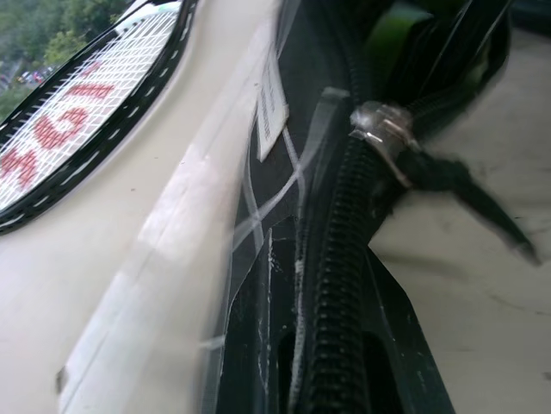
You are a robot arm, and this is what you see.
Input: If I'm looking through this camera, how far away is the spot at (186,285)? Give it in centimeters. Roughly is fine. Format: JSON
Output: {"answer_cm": 17}
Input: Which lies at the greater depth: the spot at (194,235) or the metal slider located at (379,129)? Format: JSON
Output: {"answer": "spot at (194,235)"}
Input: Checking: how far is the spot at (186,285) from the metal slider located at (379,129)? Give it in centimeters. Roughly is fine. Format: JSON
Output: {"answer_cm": 13}
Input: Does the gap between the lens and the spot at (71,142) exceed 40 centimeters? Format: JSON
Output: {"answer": false}
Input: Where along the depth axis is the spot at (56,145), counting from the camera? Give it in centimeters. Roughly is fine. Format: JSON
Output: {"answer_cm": 31}
